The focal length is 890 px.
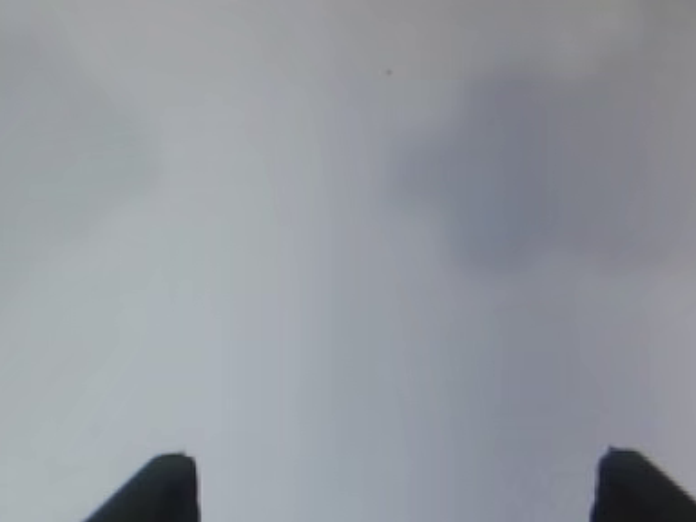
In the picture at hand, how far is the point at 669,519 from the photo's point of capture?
0.311 feet

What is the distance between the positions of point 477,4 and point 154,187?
115 mm

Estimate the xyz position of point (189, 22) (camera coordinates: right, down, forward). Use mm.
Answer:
(-48, -72, 274)

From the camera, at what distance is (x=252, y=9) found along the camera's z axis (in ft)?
0.903

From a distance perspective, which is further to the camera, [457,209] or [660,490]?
[457,209]

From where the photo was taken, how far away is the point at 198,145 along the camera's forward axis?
27.4 centimetres

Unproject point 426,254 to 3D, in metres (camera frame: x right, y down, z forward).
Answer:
(0.025, -0.002, 0.278)

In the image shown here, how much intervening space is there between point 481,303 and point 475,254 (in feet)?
0.051

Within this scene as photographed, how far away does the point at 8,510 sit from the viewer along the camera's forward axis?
26.9 cm

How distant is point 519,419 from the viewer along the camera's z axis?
280 millimetres

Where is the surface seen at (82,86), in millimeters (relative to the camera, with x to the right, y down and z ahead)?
(-79, -52, 272)

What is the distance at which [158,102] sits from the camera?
0.896ft

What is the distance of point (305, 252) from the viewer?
27.6cm

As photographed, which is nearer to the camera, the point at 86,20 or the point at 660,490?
the point at 660,490

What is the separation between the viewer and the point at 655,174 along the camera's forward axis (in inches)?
11.15

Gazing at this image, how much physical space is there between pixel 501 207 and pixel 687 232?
6.1 cm

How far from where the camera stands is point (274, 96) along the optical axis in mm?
275

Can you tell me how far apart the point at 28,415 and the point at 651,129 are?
21.2 centimetres

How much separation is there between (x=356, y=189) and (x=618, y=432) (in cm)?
11.4

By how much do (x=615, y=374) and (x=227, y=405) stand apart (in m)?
0.123
